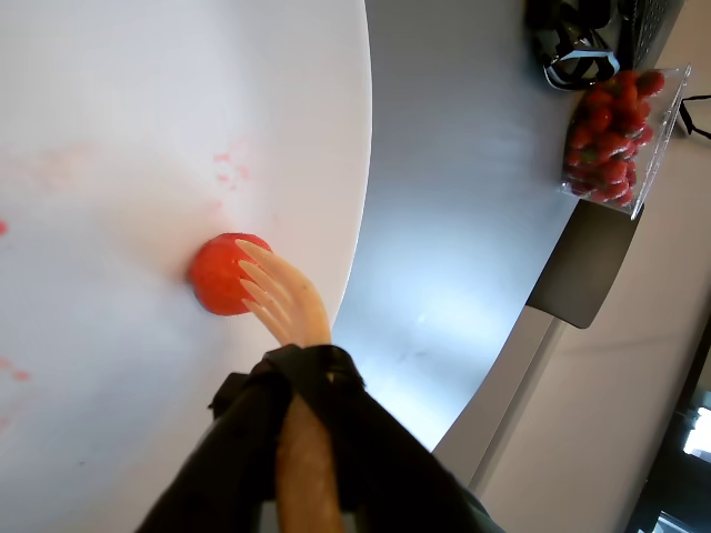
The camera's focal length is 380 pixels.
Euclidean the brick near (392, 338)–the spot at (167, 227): Brick not visible
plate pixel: (166, 111)
